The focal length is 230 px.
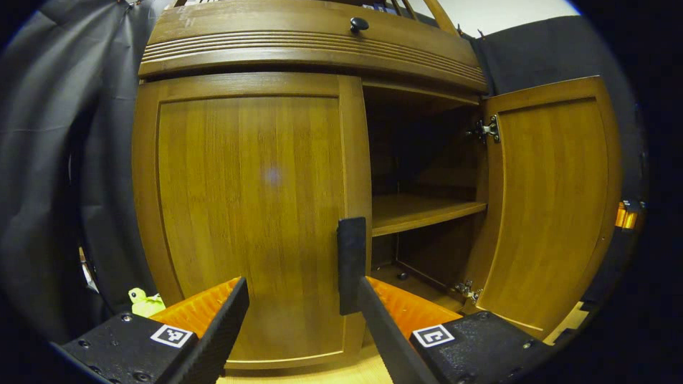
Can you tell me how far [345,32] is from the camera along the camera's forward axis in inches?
8.98

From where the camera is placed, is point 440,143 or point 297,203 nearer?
point 297,203

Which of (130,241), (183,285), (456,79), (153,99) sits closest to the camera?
(153,99)

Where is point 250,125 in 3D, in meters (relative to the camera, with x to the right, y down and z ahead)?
(-0.091, -0.077, 0.211)

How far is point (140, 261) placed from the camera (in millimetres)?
459

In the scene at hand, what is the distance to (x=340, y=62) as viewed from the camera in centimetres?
22.8

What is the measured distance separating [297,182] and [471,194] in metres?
0.361

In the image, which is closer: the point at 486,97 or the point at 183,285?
the point at 183,285

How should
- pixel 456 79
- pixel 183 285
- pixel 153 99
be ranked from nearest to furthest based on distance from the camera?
pixel 153 99 < pixel 183 285 < pixel 456 79

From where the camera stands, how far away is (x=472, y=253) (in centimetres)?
41.4

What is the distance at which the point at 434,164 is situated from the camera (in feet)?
1.715

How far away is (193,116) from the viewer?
0.613 feet

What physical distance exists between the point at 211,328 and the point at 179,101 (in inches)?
9.33

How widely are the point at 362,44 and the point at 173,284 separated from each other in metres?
0.404

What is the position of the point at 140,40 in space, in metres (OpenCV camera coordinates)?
(-0.641, -0.574, 0.359)

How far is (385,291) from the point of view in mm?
129

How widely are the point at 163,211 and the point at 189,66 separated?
18.2 centimetres

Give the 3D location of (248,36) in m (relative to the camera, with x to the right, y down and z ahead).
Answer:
(-0.098, -0.203, 0.188)

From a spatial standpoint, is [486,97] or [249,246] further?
[486,97]

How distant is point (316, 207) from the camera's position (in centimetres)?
24.5

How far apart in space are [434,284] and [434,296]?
4.5cm

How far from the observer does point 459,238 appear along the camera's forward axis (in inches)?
18.14

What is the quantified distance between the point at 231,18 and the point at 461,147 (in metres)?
0.475
